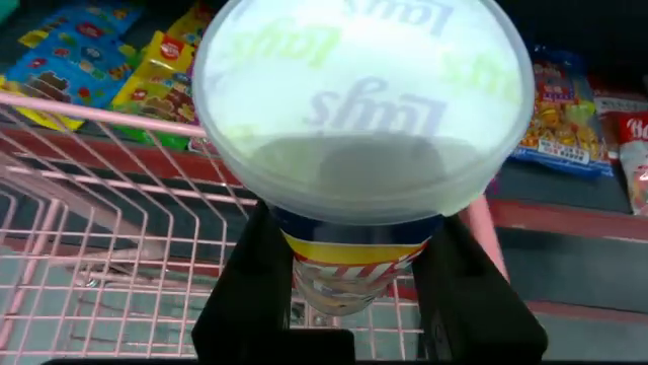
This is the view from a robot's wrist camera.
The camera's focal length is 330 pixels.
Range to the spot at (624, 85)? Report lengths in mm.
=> About 560 millimeters from the camera.
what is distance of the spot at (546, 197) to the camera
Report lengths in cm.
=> The camera is 44.2 centimeters from the spot at (546, 197).
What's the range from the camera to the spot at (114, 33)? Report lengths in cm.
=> It's 45.4 centimeters away.
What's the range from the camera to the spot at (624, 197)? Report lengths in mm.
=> It's about 456 millimeters away.
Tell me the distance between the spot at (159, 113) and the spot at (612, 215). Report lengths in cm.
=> roughly 62.0 centimeters
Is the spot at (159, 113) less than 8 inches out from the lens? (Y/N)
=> N
